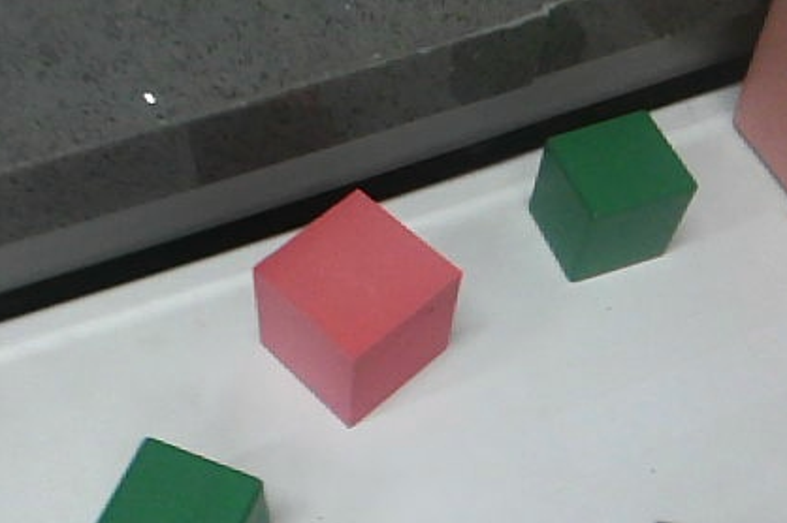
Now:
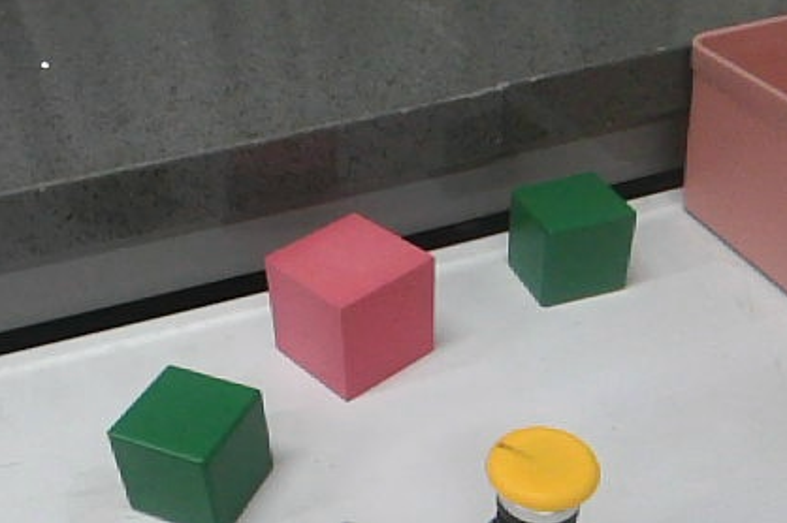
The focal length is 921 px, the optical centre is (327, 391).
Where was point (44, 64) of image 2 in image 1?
out of view
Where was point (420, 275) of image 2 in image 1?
[442, 297]
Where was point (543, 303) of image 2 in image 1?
[571, 278]
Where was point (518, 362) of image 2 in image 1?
[544, 368]
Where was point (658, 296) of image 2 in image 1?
[702, 267]
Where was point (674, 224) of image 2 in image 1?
[723, 150]
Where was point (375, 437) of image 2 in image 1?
[385, 480]
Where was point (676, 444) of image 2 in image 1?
[721, 494]
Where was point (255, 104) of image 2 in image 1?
[222, 29]
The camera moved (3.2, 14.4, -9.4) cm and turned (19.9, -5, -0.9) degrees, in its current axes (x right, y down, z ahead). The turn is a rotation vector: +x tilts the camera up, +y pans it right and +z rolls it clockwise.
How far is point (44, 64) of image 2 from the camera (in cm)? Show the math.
Same point in image 1: out of view, so can't triangulate
Depth by eye: about 57.0 cm
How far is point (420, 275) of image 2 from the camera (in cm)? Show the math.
Same point in image 1: (442, 297)
Lens distortion: small
Without the rotation = (442, 297) rotated by (-19.9, 5, 0.9) degrees = (529, 626)
Parallax in y = 626 - 275 = 351 px
Pixels from centre = 626 - 391 = 235 px
Depth = (focal length * move down - pixels from centre * move ahead) / parallax = (921 * 14.4 - 235 * (-9.4)) / 351 = (13262.4 - (-2209)) / 351 = 15471.4 / 351 = 44.1 cm
